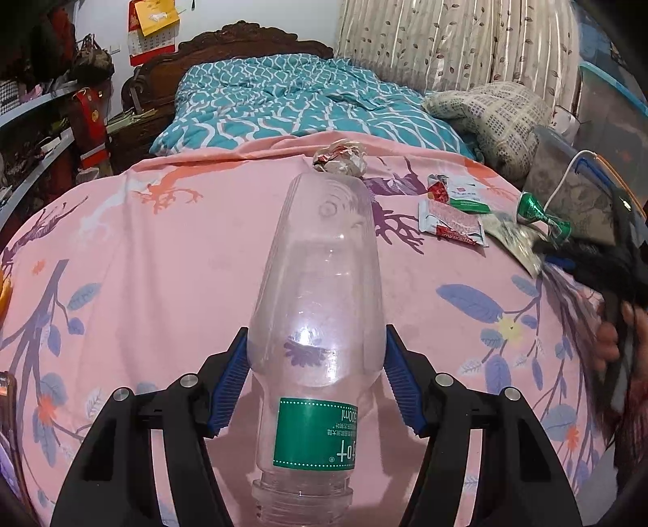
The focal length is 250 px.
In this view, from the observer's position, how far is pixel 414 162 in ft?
1.312

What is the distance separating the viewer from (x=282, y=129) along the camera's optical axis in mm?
469

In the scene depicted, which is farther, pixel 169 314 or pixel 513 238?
pixel 513 238

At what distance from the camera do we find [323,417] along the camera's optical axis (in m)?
0.077

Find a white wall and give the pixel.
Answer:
[251,12]

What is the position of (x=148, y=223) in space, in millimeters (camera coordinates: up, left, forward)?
(54, 185, 222)

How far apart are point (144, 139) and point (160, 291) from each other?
165.4 centimetres

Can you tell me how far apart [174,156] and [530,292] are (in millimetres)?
565

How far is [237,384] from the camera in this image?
89 millimetres

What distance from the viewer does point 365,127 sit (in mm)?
490

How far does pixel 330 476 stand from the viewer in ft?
0.218

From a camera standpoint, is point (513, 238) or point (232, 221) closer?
point (232, 221)

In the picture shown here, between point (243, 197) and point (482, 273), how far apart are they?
10.70 inches

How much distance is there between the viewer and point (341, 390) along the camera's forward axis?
0.086 m

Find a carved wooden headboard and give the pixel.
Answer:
[242, 41]

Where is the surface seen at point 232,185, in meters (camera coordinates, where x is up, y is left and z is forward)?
(0.112, 0.110, 0.293)

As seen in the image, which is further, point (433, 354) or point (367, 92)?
point (367, 92)

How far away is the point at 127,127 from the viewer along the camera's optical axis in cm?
104.2

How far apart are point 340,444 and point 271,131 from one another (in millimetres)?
531
